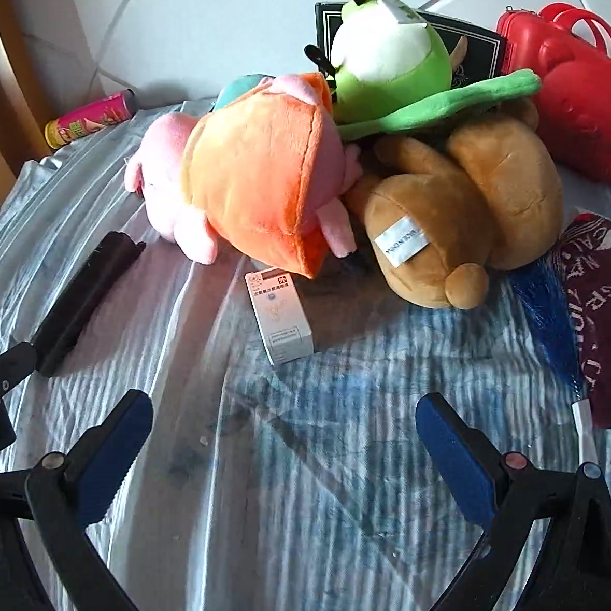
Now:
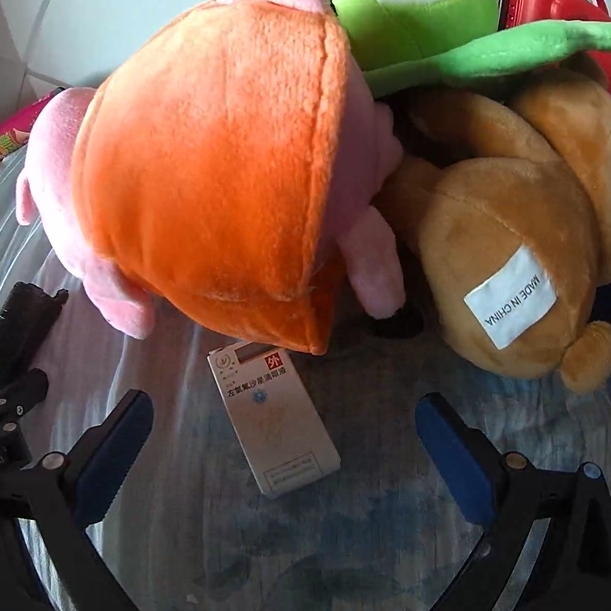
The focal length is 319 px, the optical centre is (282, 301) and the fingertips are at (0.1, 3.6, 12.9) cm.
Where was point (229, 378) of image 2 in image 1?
[256, 286]
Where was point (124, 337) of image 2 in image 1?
[192, 266]
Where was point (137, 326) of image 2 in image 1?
[207, 256]
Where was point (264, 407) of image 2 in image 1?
[273, 302]
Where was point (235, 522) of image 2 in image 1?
[244, 383]
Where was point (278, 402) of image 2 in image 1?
[281, 300]
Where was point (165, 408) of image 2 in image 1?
[212, 314]
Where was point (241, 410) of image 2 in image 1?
[260, 302]
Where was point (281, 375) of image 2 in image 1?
[285, 287]
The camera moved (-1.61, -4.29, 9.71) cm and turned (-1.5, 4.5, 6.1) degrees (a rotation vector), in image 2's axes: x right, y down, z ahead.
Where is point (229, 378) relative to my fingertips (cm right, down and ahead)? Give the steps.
In image 1: (256, 286)
Lens distortion: small
Corrected for the turn = (256, 286) rotated by (1.5, -4.5, -6.1) degrees = (229, 282)
Disparity in y = 282 - 378 = -96 px
Pixels from centre = 282 - 301 = -19 px
Depth = (focal length · move down - pixels from centre · move ahead) / disparity = (319 · (-4.29) - (-19) · 9.71) / (-96) = (-1368.51 - (-184.49)) / (-96) = -1184.02 / (-96) = 12.3 cm
Right of the camera = (x - centre x) · depth / focal length = (229 - 282) · 12.3 / 319 = -2.0 cm
Down from the camera = (y - centre y) · depth / focal length = (378 - 301) · 12.3 / 319 = 3.0 cm
Offset = (right, down, depth) - fingertips = (-2.0, 3.0, 12.3) - (0.1, 3.6, 12.9) = (-2.1, -0.6, -0.6) cm
Between the fingers? maybe
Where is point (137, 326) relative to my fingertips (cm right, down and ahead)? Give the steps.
In image 1: (207, 256)
Lens distortion: small
Corrected for the turn = (207, 256) rotated by (1.5, -4.5, -6.1) degrees = (175, 256)
Disparity in y = 256 - 326 = -70 px
Pixels from centre = 256 - 301 = -45 px
Depth = (focal length · move down - pixels from centre · move ahead) / disparity = (319 · (-4.29) - (-45) · 9.71) / (-70) = (-1368.51 - (-436.95)) / (-70) = -931.56 / (-70) = 13.3 cm
Right of the camera ≈ -6.5 cm
Down from the camera ≈ 1.1 cm
Offset = (right, down, depth) - fingertips = (-6.5, 1.1, 13.3) - (0.1, 3.6, 12.9) = (-6.6, -2.5, 0.4) cm
Between the fingers? no
